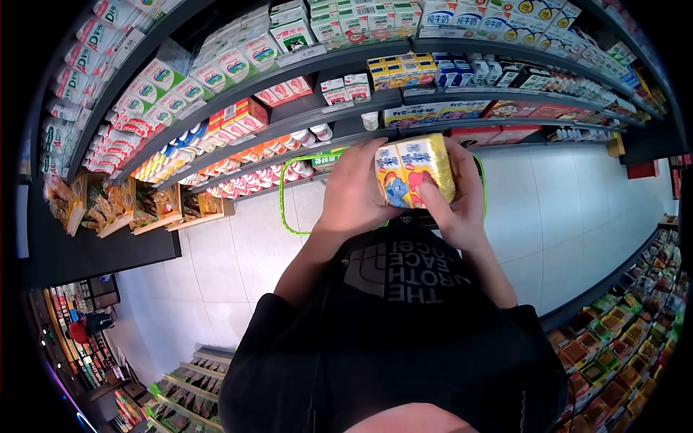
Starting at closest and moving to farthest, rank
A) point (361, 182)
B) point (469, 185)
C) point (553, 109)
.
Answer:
point (469, 185), point (361, 182), point (553, 109)

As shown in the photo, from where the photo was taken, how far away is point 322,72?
0.629m

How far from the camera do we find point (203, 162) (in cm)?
70.3

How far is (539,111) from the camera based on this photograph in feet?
2.198

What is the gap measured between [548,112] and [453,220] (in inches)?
41.63

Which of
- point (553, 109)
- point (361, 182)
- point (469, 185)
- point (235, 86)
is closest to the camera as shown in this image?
point (469, 185)

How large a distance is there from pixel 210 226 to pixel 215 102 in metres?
1.350

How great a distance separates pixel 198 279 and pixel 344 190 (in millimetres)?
1874

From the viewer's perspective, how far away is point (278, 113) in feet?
2.163

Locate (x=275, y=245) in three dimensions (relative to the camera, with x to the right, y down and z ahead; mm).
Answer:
(-557, 170, 1445)

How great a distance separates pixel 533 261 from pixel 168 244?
2.872 meters

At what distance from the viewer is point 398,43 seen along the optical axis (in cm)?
34.5

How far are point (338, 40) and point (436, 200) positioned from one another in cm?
36.0

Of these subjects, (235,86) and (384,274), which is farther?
(235,86)

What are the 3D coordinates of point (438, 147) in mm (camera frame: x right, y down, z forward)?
(92, -82, 228)

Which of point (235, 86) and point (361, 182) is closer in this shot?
point (361, 182)

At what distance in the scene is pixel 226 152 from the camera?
700 millimetres

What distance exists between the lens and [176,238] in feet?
4.772

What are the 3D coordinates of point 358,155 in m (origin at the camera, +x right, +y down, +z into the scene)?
(0.003, -0.084, 0.280)

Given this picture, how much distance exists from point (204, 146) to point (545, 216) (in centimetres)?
202.0

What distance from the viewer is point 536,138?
1.087 m

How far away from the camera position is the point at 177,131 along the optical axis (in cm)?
47.2
